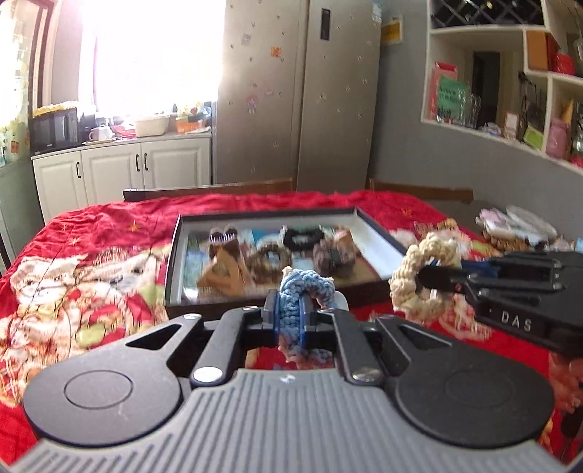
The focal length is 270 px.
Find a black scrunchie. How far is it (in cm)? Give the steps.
Location: (312, 235)
Opposite edges: (283, 240), (321, 239)
Size in pixels = sqrt((321 - 283)**2 + (240 - 239)**2) = 38 px
True size ~ 5.7 cm
Distance = focal length * true size / size in pixels = 270 * 5.7 / 38 = 40.5 cm
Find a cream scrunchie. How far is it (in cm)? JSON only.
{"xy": [419, 309], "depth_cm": 17.9}
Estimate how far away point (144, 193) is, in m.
0.62
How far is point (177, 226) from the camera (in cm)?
37.6
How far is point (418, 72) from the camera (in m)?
1.15
